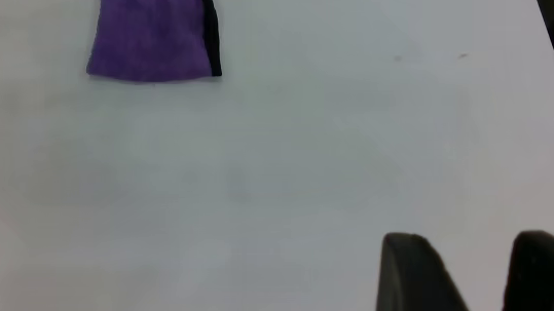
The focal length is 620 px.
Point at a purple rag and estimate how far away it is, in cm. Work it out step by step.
Pixel: (155, 24)
Opposite edges: (100, 10), (218, 28)
Size in pixels = sqrt((218 - 100)**2 + (28 - 10)**2) = 119 px
Physical size ~ 11.1 cm
Depth = focal length * physical size / size in pixels = 620 * 11.1 / 119 = 57.8 cm
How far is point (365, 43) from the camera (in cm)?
58.0
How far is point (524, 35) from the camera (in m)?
0.586
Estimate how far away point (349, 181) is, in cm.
50.9
